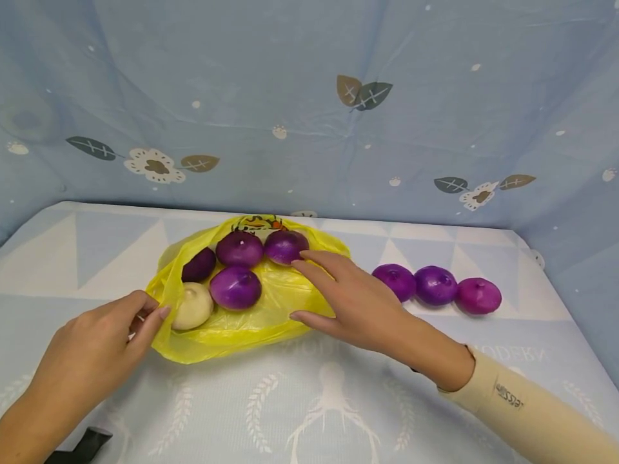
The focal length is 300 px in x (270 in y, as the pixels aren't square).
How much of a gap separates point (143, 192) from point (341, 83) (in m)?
0.42

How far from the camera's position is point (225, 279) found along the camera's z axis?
0.46 metres

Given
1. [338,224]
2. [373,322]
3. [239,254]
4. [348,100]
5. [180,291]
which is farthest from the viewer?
[338,224]

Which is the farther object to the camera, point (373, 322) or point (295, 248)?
point (295, 248)

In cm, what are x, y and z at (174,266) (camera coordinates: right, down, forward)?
(-17.0, 4.9, 38.7)

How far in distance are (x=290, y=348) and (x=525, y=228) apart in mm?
614

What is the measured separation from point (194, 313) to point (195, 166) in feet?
0.87

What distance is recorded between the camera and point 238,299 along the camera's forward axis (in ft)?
1.48

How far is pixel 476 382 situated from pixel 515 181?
0.49 meters

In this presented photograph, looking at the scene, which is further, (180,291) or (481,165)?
(481,165)

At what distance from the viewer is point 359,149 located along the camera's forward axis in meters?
0.52

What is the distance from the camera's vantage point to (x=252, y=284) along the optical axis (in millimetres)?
473

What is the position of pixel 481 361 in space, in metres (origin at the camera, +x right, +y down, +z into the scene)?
(0.182, 0.153, 0.318)

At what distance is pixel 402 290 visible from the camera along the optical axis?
51.4 centimetres

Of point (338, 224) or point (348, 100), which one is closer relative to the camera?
point (348, 100)

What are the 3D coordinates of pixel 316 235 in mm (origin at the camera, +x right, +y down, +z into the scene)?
(11, 6, 485)

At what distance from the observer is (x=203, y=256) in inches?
19.76

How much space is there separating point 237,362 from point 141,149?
395mm

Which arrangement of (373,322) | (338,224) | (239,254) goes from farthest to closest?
(338,224)
(239,254)
(373,322)

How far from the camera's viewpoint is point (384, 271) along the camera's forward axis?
509mm

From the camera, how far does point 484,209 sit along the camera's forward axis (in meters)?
0.67

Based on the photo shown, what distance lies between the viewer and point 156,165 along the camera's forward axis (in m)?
0.53

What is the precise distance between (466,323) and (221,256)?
0.45 meters
